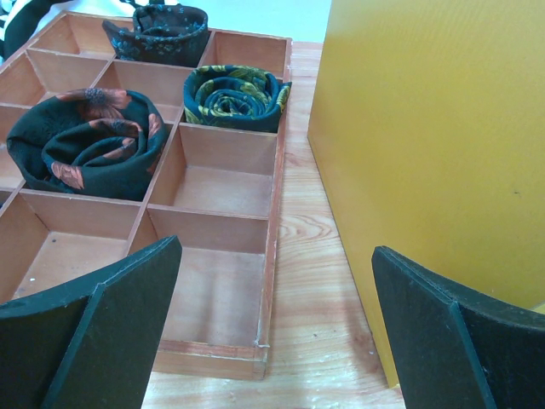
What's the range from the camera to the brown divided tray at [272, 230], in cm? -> About 21.7 cm.
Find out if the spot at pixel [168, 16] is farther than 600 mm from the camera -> No.
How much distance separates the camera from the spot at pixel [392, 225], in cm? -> About 18.4 cm.
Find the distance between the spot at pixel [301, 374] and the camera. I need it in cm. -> About 20.6 cm.
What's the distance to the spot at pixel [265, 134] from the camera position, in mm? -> About 273 mm.
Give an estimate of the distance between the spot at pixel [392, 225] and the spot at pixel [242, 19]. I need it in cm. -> About 41.1 cm.
